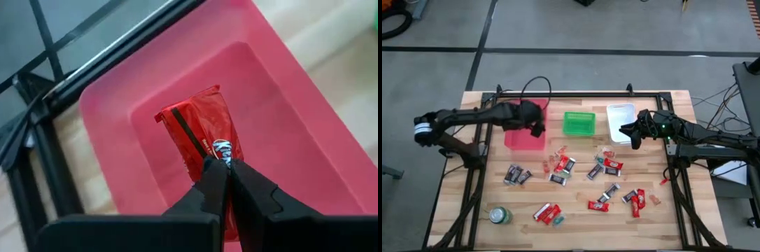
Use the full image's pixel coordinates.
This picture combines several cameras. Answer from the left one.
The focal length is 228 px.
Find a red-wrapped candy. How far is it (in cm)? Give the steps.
Location: (194, 129)
Opposite edges: (177, 146), (231, 120)
Size in pixels = sqrt((231 - 177)^2 + (146 - 120)^2) = 60 px
Actual size ≈ 3.0 cm
Depth = focal length * actual size / size in pixels = 228 * 3.0 / 60 = 11.4 cm
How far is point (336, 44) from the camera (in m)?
0.23
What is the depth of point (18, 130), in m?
0.30
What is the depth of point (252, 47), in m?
0.25
